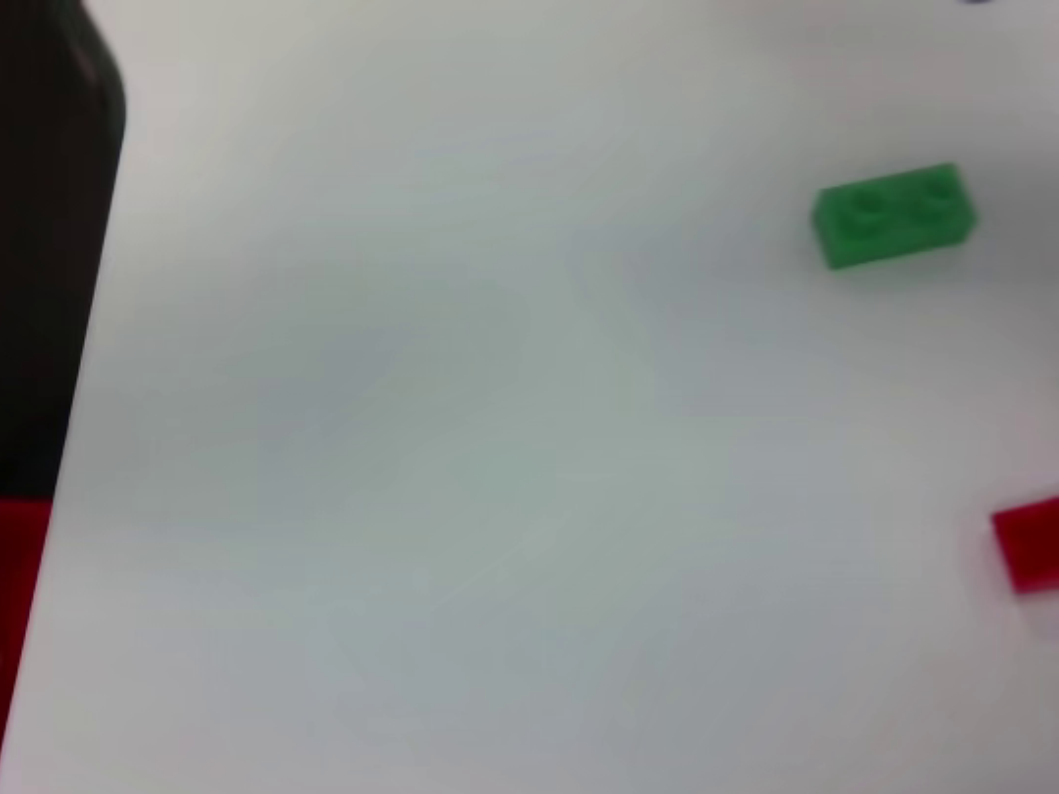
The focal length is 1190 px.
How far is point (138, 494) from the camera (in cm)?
25.8
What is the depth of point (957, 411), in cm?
25.2
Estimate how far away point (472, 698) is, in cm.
23.7
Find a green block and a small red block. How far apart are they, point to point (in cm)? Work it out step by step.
Green block: pixel (912, 211), depth ≈ 26.3 cm
Small red block: pixel (1026, 529), depth ≈ 23.9 cm
Difference across the image ≈ 7.0 cm
Depth difference = 26.3 - 23.9 = 2.4 cm
Distance = sqrt(difference across the image^2 + depth difference^2) = sqrt(7.0^2 + 2.4^2) = 7.4 cm
